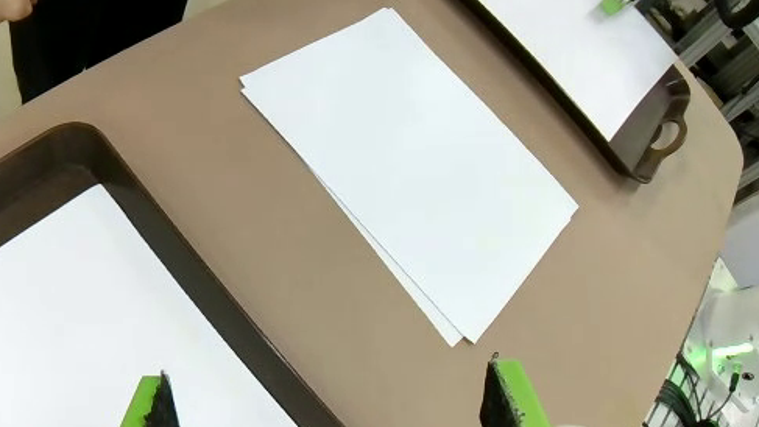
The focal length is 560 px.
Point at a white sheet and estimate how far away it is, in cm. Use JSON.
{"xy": [410, 151], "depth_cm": 51.0}
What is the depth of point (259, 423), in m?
0.372
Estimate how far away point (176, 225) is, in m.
0.420
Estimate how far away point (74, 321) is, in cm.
36.6
